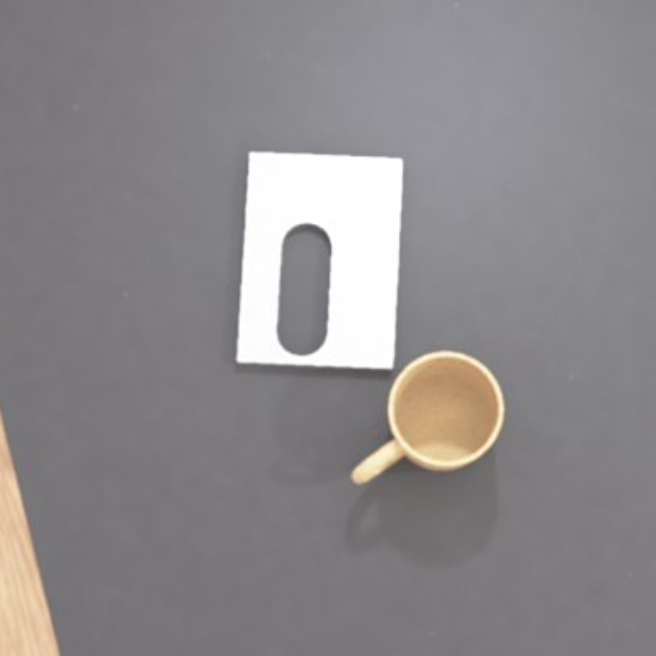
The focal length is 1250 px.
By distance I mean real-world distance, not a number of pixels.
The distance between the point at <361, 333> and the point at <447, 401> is 8.4 centimetres.
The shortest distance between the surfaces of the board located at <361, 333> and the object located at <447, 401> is 1.6 centimetres.
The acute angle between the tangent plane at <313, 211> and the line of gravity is 90 degrees.
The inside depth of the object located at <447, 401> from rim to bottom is 7.1 centimetres.
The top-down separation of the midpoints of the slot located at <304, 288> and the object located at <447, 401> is 14.5 centimetres.
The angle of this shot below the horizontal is 78 degrees.
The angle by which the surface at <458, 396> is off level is 0 degrees.
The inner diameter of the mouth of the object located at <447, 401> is 7.6 centimetres.
